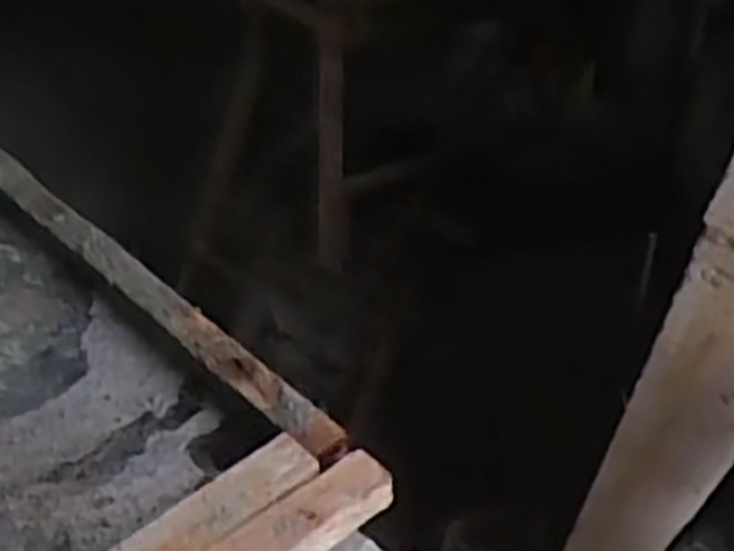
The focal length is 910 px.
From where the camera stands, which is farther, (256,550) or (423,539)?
(423,539)

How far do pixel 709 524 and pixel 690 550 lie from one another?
4.5cm

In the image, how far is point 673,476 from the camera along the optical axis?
1.412 meters

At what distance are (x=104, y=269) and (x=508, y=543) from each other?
128.8 centimetres

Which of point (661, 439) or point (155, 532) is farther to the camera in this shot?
point (661, 439)

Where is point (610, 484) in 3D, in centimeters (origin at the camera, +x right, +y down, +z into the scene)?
(38.7, 33.4, 146.6)

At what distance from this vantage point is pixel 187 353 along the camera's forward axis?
941 mm

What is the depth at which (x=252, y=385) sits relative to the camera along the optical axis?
894mm

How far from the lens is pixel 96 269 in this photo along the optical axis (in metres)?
1.015

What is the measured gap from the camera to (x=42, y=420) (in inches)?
35.26

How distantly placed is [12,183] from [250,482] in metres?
0.554

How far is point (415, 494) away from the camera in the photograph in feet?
6.672

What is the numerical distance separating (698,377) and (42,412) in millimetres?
918

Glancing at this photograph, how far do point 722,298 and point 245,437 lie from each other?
2.420 feet

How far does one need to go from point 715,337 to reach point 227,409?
746 mm

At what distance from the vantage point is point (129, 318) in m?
0.981

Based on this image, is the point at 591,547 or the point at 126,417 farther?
the point at 591,547

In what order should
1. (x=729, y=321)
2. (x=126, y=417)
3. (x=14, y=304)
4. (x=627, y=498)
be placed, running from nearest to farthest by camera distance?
(x=126, y=417) → (x=14, y=304) → (x=729, y=321) → (x=627, y=498)

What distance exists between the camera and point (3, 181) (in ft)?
3.714

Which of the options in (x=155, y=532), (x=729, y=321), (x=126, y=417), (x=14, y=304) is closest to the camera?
(x=155, y=532)

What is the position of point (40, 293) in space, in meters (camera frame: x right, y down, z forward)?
(-0.373, 0.021, 1.024)

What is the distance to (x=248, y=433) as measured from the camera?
87.3 centimetres

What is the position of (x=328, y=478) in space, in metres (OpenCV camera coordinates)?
(-0.036, 0.185, 0.828)
